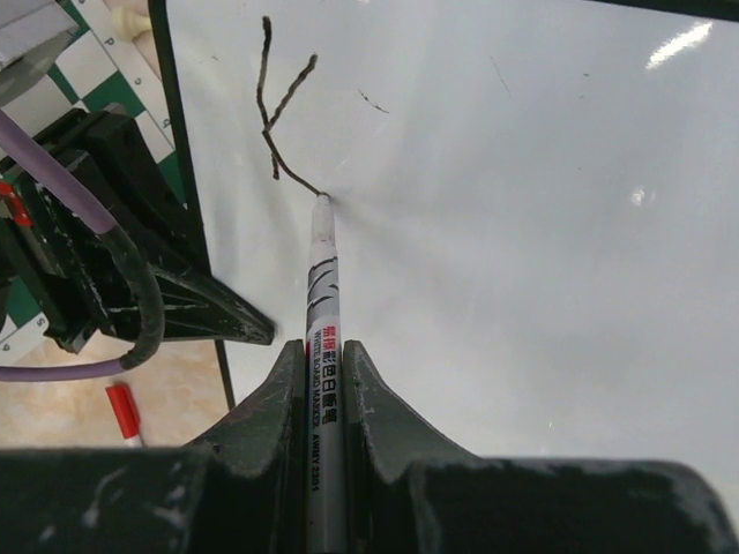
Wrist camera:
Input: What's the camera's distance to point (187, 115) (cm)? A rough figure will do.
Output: around 17 cm
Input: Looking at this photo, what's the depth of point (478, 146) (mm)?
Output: around 159 mm
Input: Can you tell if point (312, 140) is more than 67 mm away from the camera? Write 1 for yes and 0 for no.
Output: 1
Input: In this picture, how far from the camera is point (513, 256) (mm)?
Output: around 190 mm
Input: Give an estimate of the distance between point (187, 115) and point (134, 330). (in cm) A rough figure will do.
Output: around 12 cm
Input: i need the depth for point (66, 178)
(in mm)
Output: around 128 mm
